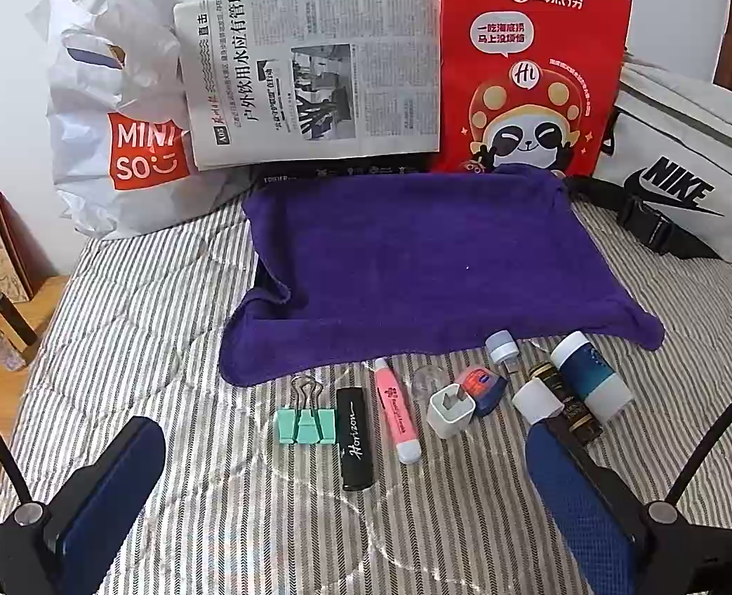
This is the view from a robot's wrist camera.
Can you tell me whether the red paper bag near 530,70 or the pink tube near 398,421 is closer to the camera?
the pink tube
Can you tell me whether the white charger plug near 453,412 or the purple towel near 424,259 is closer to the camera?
the white charger plug
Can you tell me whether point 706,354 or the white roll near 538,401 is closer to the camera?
the white roll near 538,401
